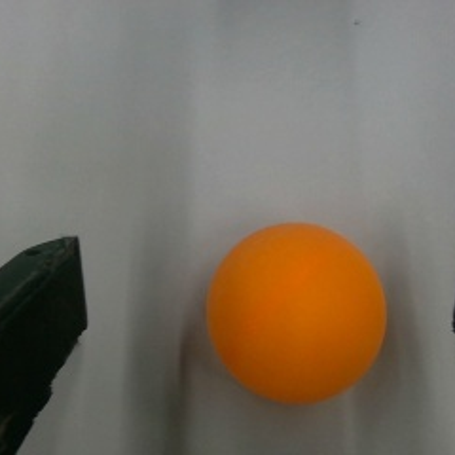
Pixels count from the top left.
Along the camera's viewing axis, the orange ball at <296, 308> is 0.082 meters out.
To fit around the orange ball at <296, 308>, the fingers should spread 0.039 meters.
